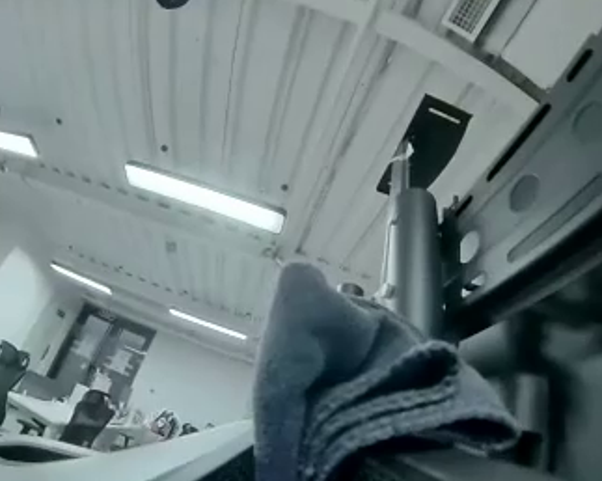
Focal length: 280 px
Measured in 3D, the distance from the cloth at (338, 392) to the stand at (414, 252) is 0.19 m.
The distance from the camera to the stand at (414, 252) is 0.24 m.
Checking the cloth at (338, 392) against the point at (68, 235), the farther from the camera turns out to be the point at (68, 235).
